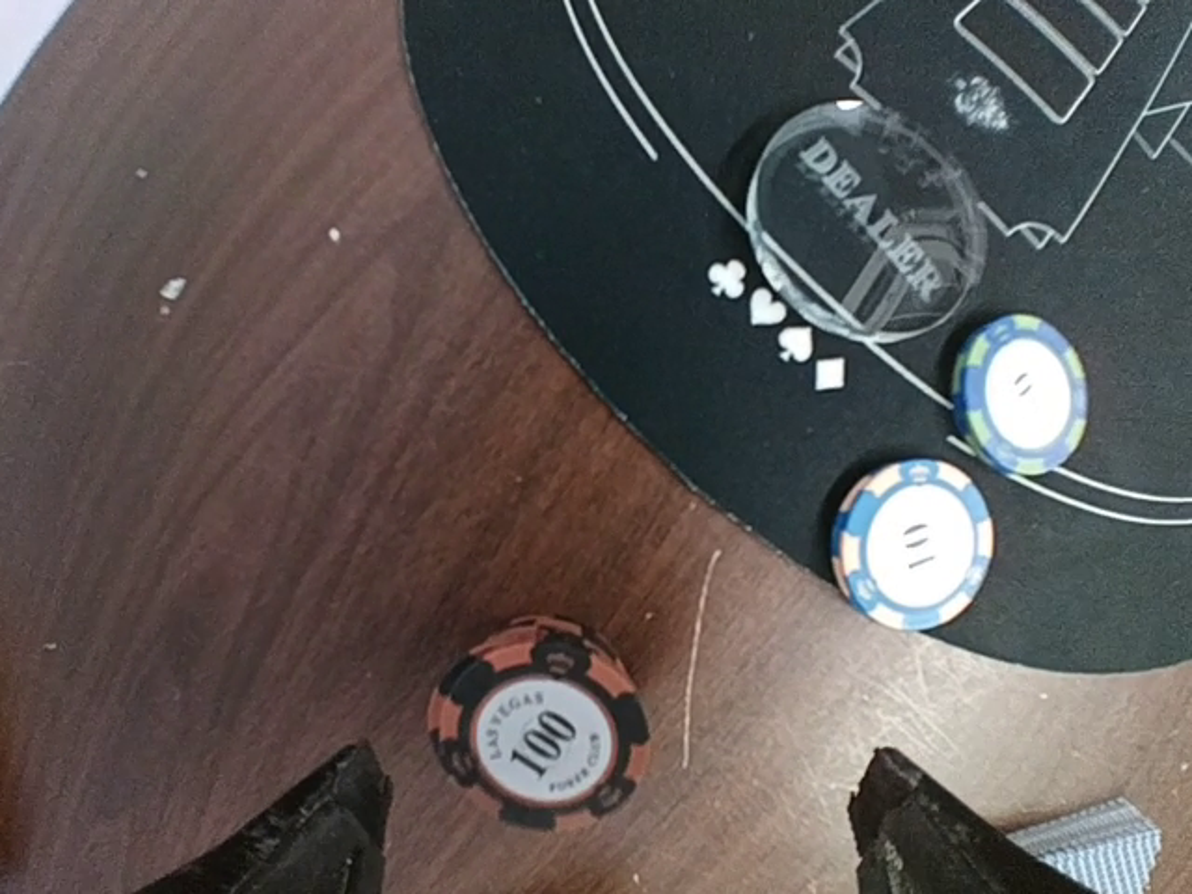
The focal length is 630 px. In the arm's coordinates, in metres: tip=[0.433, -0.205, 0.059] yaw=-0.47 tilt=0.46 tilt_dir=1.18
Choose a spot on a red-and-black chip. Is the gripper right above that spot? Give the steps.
Red-and-black chip: at (541, 723)
Where the gripper would land: (622, 752)
Gap right in the image ≈ -0.015 m
Gap up in the image ≈ 0.006 m
Image right, in the arm's axes = (cos(yaw), sin(yaw)) = (cos(-0.47), sin(-0.47)) = (0.892, -0.453)
Image up, in the arm's axes = (-sin(yaw), cos(yaw)) = (0.453, 0.892)
Move = gap right × image right + gap up × image up = -0.015 × (0.892, -0.453) + 0.006 × (0.453, 0.892) = (-0.011, 0.012) m
Goal = tip + move = (0.433, -0.205) + (-0.011, 0.012) = (0.422, -0.193) m
Length of the move = √((-0.011)² + 0.012²) = 0.016 m
Lined up (within 0.02 m)? 0.016 < 0.02, so yes
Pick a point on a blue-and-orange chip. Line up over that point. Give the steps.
Blue-and-orange chip: at (913, 542)
Where the gripper would land: (622, 752)
Gap right in the image ≈ 0.066 m
Gap up in the image ≈ 0.037 m
Image right, in the arm's axes = (cos(yaw), sin(yaw)) = (cos(-0.47), sin(-0.47)) = (0.892, -0.453)
Image up, in the arm's axes = (-sin(yaw), cos(yaw)) = (0.453, 0.892)
Move = gap right × image right + gap up × image up = 0.066 × (0.892, -0.453) + 0.037 × (0.453, 0.892) = (0.076, 0.003) m
Goal = tip + move = (0.433, -0.205) + (0.076, 0.003) = (0.509, -0.202) m
Length of the move = √(0.076² + 0.003²) = 0.076 m
Lined up already (within 0.02 m)? 0.076 ≥ 0.02, so no
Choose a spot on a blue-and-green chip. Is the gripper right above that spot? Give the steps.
Blue-and-green chip: at (1019, 392)
Where the gripper would land: (622, 752)
Gap right in the image ≈ 0.097 m
Gap up in the image ≈ 0.072 m
Image right, in the arm's axes = (cos(yaw), sin(yaw)) = (cos(-0.47), sin(-0.47)) = (0.892, -0.453)
Image up, in the arm's axes = (-sin(yaw), cos(yaw)) = (0.453, 0.892)
Move = gap right × image right + gap up × image up = 0.097 × (0.892, -0.453) + 0.072 × (0.453, 0.892) = (0.119, 0.020) m
Goal = tip + move = (0.433, -0.205) + (0.119, 0.020) = (0.552, -0.185) m
Length of the move = √(0.119² + 0.020²) = 0.121 m
Lined up (within 0.02 m)? 0.121 ≥ 0.02, so no
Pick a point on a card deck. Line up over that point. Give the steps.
Card deck: at (1090, 835)
Where the gripper would land: (622, 752)
Gap right in the image ≈ 0.140 m
Gap up in the image ≈ -0.057 m
Image right, in the arm's axes = (cos(yaw), sin(yaw)) = (cos(-0.47), sin(-0.47)) = (0.892, -0.453)
Image up, in the arm's axes = (-sin(yaw), cos(yaw)) = (0.453, 0.892)
Move = gap right × image right + gap up × image up = 0.140 × (0.892, -0.453) + (-0.057) × (0.453, 0.892) = (0.099, -0.114) m
Goal = tip + move = (0.433, -0.205) + (0.099, -0.114) = (0.532, -0.319) m
Length of the move = √(0.099² + (-0.114)²) = 0.151 m
Lined up already (within 0.02 m)? 0.151 ≥ 0.02, so no
